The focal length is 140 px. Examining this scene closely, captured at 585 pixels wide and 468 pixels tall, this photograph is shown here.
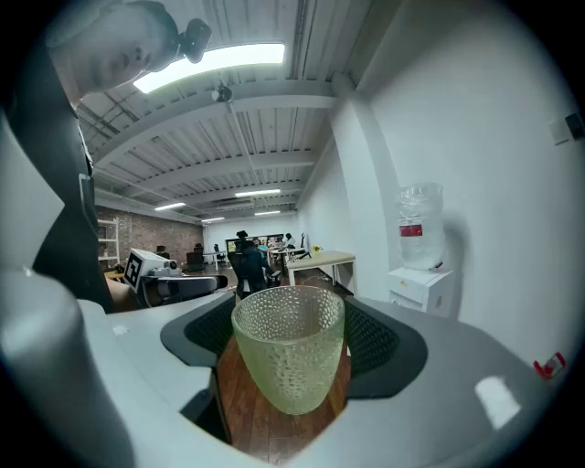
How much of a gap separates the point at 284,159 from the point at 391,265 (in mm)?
3074

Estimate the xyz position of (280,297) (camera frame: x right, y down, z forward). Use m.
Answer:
(-0.010, 0.055, 0.105)

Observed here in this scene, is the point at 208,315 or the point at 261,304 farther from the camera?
the point at 261,304

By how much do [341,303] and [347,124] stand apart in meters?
1.796

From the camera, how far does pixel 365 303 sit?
6.9cm

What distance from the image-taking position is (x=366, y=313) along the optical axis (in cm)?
6.0

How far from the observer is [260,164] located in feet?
10.017

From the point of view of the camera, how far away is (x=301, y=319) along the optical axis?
0.101m

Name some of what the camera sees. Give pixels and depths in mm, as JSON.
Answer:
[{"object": "cup", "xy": [290, 352], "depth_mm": 55}]

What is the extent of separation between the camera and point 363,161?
1158mm

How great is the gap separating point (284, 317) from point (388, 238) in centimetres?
116.5

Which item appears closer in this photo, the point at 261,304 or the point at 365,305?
the point at 365,305

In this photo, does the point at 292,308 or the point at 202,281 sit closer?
the point at 292,308

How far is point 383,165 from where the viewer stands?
1025 mm

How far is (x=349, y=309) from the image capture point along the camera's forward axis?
7.5 centimetres

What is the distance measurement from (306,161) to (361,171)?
87.48 inches

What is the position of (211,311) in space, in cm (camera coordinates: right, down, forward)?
(-4.4, 4.4, 6.2)

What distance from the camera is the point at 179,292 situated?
0.157 m
